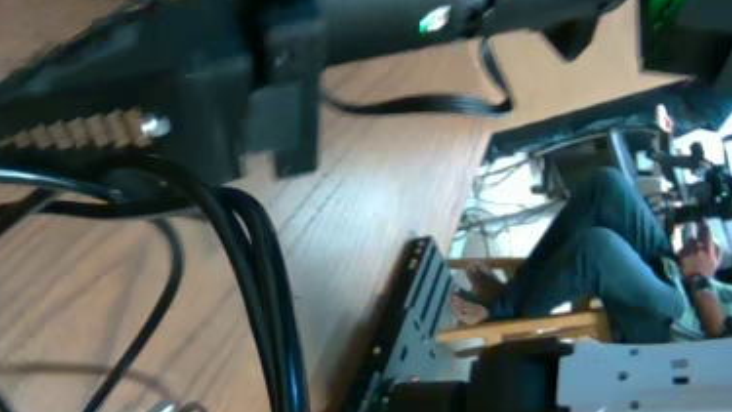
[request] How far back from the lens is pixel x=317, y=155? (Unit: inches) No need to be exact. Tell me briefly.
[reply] About 7 inches.
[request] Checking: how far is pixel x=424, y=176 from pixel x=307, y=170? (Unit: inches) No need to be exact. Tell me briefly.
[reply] Approximately 20 inches.
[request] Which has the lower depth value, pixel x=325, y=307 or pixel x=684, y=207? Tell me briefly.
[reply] The closer one is pixel x=325, y=307.
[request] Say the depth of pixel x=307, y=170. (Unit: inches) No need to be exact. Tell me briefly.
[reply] It's roughly 7 inches from the lens.
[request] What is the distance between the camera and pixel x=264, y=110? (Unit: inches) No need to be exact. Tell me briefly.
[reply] Pixel x=264, y=110 sits about 6 inches away.
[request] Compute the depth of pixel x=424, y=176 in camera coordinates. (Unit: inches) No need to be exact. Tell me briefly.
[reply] Its depth is about 27 inches.
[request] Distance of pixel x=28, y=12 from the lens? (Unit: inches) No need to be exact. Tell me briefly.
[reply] The depth is 12 inches.
